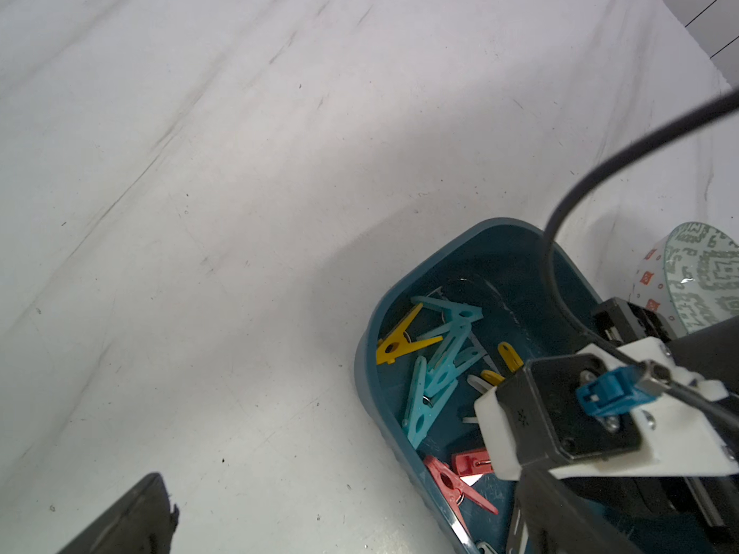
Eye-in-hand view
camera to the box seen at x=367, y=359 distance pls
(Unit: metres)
roughly 0.183 m
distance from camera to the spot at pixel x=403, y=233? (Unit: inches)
roughly 11.4 in
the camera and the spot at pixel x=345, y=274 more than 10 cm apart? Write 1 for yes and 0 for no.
1
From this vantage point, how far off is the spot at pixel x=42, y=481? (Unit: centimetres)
roughly 16.3 cm
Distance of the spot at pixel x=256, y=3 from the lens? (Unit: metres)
roughly 0.300 m
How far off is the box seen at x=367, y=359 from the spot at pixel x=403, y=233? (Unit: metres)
roughly 0.131 m
